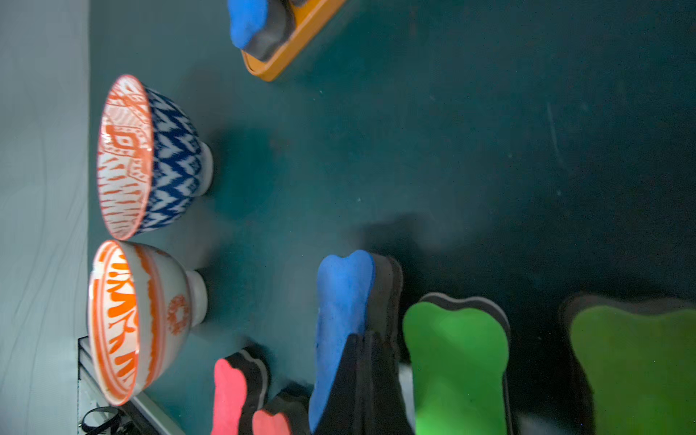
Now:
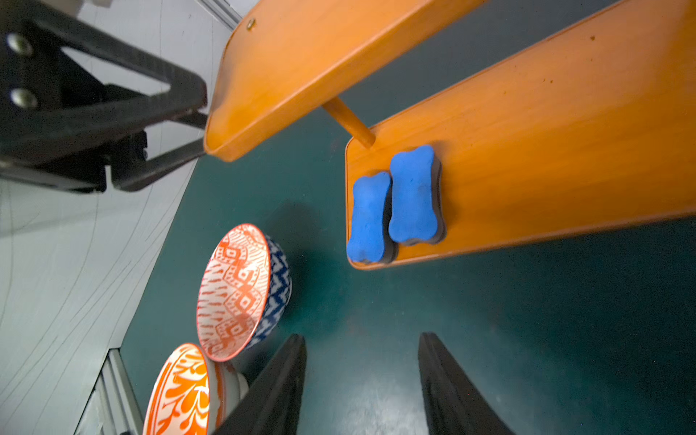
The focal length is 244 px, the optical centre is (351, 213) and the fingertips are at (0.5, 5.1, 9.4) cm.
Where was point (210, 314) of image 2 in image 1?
[121, 211]
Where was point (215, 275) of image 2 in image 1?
[114, 172]
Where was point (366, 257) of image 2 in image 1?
[254, 30]
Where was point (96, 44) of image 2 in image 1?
out of view
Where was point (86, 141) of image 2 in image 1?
out of view
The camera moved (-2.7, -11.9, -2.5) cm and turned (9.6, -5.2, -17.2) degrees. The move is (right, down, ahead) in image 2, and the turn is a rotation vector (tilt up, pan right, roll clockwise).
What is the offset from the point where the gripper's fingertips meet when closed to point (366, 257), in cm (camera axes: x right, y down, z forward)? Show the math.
Same point in image 1: (254, 30)
Lens distortion: small
With the camera's turn undone = (254, 30) rotated by (-9.6, 5.2, 17.2) degrees = (332, 76)
Shift in y = 76 − 257 = -181 px
Pixels from centre = 76 − 213 = -137 px
Depth = (focal length × move down − pixels from centre × move ahead) ÷ shift = (244 × (-11.9) − (-137) × (-2.5)) ÷ (-181) = (-2903.6 − 342.5) ÷ (-181) = -3246.1 ÷ (-181) = 17.9 cm
Right of the camera ≈ 1.1 cm
Down from the camera ≈ 3.0 cm
Offset = (right, down, depth) − fingertips = (1.1, 3.0, 17.9) − (0.5, 5.1, 9.4) = (0.6, -2.1, 8.5) cm
Between the fingers? no
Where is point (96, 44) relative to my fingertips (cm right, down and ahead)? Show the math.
Same point in image 1: out of view, so can't triangulate
Depth ≈ 10.6 cm
Right of the camera ≈ -11.1 cm
Down from the camera ≈ -6.9 cm
Offset = (right, down, depth) − fingertips = (-11.1, -6.9, 10.6) − (0.5, 5.1, 9.4) = (-11.6, -12.0, 1.2) cm
Between the fingers? no
